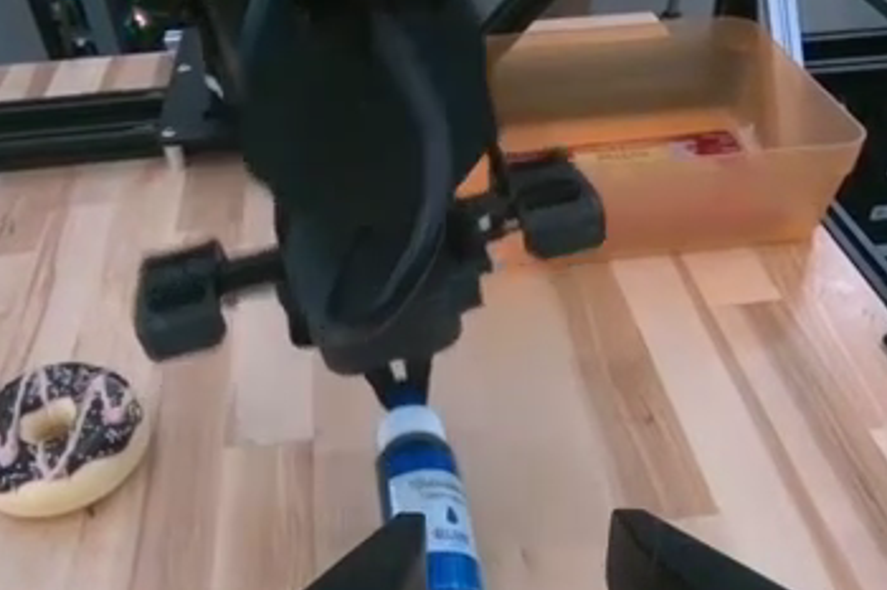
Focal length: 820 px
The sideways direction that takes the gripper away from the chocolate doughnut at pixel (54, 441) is right.
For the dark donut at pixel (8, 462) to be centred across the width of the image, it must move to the right.
